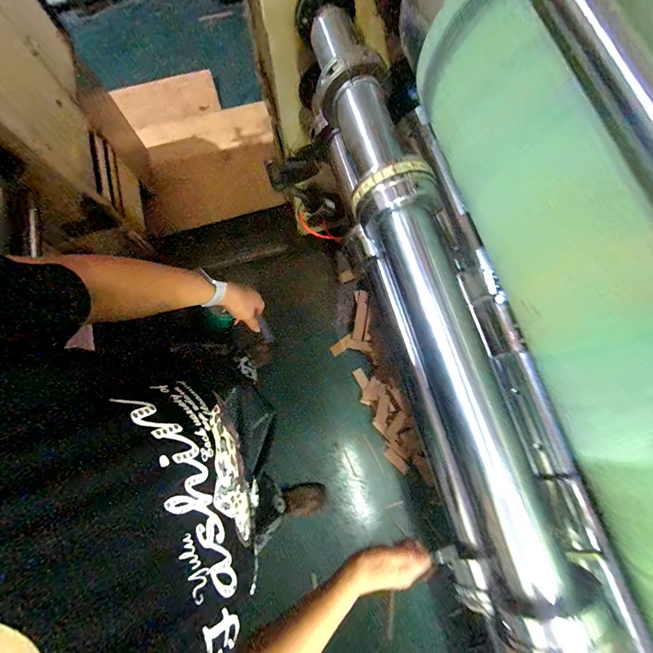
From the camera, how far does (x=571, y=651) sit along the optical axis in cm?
34.8

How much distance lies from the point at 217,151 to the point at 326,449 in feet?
5.18

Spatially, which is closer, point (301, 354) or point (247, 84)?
point (301, 354)

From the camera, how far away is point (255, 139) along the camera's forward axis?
1.71 m

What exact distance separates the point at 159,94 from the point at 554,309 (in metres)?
1.85

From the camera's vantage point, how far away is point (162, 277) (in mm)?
437

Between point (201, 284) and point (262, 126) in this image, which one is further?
point (262, 126)

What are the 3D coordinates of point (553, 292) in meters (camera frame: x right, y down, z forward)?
(0.391, -0.059, 0.565)

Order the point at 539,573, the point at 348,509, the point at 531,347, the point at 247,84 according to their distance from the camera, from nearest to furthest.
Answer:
1. the point at 539,573
2. the point at 531,347
3. the point at 348,509
4. the point at 247,84

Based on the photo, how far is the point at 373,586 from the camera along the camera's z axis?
1.460ft

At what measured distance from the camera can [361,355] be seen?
1412 mm

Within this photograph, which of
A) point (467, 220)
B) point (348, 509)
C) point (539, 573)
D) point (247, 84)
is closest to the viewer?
point (539, 573)

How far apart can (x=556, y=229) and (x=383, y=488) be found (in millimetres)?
1088

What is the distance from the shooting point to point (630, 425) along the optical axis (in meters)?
0.44

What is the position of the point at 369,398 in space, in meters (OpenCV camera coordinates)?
(0.181, 0.300, 1.367)

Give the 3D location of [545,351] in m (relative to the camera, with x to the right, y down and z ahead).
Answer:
(0.373, 0.043, 0.559)

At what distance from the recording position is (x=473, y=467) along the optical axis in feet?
1.82

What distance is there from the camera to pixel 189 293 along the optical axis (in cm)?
47.4

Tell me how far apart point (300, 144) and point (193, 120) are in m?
1.05

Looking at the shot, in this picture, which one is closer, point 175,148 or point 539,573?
point 539,573

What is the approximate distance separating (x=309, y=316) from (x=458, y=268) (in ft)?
2.75

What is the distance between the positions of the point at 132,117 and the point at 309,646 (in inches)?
79.99

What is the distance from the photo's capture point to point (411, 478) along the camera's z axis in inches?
49.81
